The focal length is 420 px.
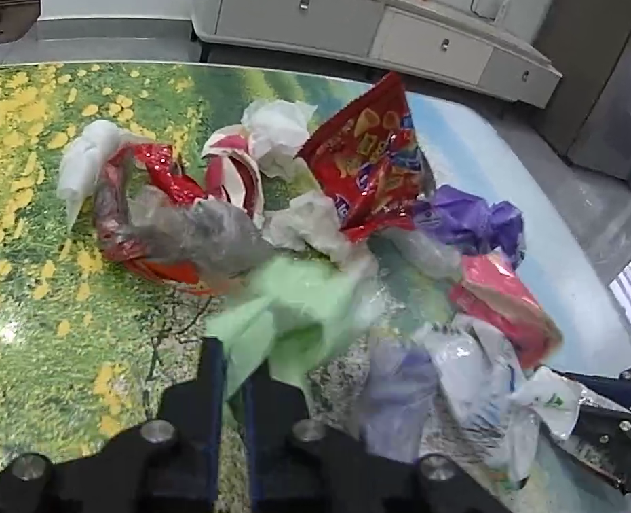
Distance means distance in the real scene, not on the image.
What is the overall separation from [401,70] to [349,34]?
0.986 ft

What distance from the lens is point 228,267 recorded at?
0.642 feet

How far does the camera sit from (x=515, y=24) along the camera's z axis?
1827mm

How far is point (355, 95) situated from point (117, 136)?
0.26 meters

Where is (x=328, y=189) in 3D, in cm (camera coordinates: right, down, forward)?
(0.8, -4.0, 24.6)

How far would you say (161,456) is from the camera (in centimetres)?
7.1

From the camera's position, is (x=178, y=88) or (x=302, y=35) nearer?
(x=178, y=88)

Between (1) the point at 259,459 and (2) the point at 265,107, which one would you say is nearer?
(1) the point at 259,459

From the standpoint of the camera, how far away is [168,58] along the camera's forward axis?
1311 mm

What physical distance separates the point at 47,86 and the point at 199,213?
0.722ft

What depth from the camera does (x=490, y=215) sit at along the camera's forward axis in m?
0.26

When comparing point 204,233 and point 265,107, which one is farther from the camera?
point 265,107

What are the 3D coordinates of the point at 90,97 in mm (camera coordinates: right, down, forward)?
(-174, -127, 277)

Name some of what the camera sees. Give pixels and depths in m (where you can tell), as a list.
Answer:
- white TV cabinet (368,20): 1.339 m
- light green plastic bag (294,306)
- red snack bag (368,170)

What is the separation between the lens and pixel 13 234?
0.598ft

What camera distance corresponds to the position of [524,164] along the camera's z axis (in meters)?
1.69

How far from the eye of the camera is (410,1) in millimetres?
1349
